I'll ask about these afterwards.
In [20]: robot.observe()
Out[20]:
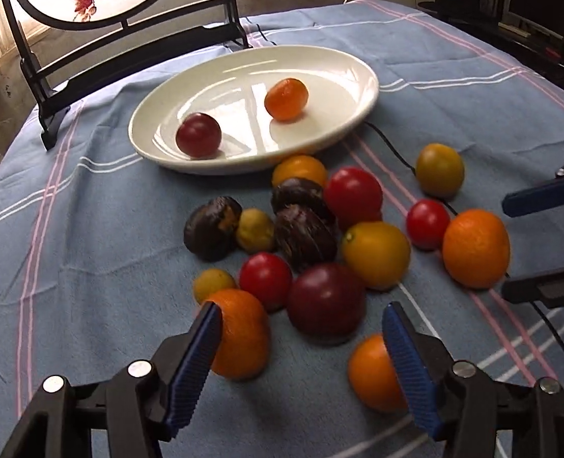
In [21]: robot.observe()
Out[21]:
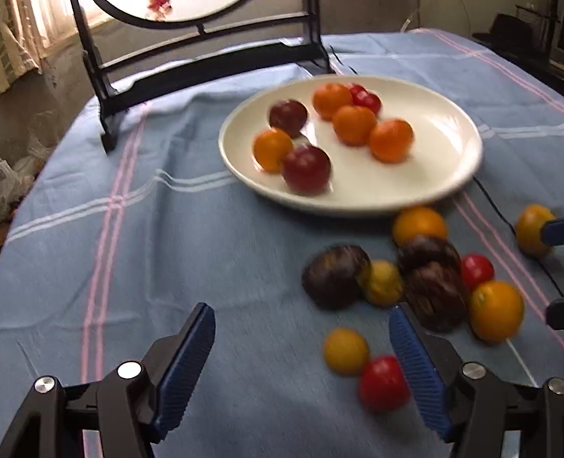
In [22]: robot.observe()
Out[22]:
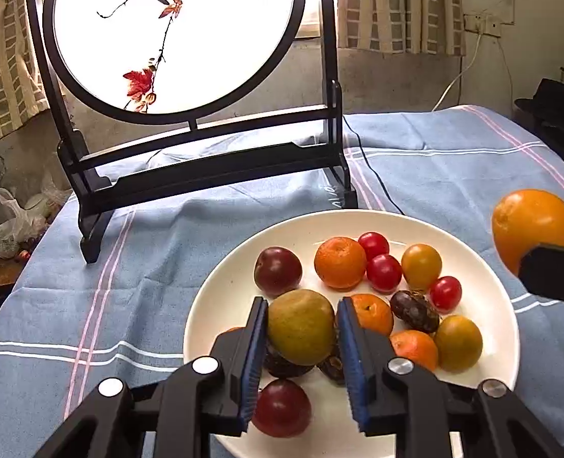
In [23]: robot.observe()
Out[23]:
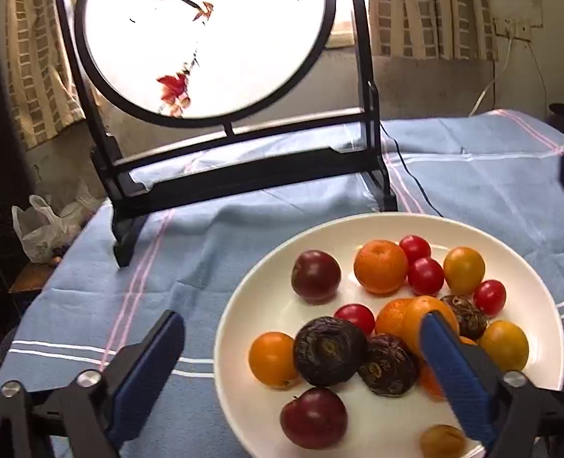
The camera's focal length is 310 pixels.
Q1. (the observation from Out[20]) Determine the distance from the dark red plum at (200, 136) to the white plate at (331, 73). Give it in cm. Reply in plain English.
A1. Somewhere around 18.8 cm.

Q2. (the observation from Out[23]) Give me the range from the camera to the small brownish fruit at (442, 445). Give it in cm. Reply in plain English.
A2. The small brownish fruit at (442, 445) sits about 12.6 cm away.

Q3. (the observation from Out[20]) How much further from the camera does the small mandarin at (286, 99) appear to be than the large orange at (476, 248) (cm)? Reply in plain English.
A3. Roughly 12.4 cm farther from the camera.

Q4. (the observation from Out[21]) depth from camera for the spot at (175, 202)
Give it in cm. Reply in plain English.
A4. 27.4 cm.

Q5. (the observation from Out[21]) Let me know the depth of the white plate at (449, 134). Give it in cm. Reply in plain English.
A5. 28.5 cm.

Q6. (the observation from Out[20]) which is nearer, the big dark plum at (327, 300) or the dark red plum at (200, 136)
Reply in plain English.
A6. That's the big dark plum.

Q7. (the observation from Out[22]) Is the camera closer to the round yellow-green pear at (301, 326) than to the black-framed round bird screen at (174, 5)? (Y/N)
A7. Y.

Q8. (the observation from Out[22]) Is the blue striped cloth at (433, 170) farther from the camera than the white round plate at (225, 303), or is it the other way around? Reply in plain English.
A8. My answer is the blue striped cloth.

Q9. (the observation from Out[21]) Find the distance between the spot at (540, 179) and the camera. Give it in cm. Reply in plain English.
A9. About 24.6 cm from the camera.

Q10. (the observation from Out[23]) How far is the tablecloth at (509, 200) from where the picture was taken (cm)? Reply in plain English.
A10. About 32.3 cm from the camera.

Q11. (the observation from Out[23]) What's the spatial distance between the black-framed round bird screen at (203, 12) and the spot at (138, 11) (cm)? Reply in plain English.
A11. About 7.6 cm.

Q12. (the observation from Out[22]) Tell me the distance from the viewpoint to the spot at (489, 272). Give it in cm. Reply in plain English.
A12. Close to 22.1 cm.

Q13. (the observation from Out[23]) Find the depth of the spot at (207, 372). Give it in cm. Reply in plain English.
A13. About 22.6 cm.

